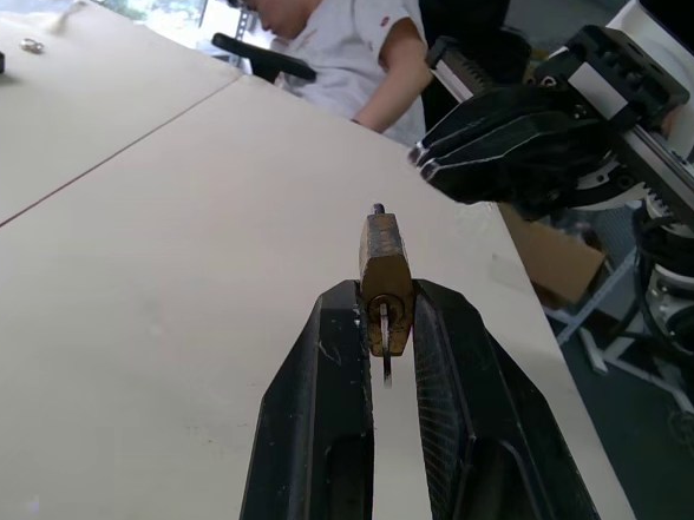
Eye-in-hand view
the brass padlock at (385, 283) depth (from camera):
10 centimeters
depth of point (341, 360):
7 centimeters
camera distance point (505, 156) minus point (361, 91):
-80 centimeters
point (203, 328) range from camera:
25 centimeters
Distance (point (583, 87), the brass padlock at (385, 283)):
10 centimeters
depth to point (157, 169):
36 centimeters
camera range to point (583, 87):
15 centimeters
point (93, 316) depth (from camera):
23 centimeters
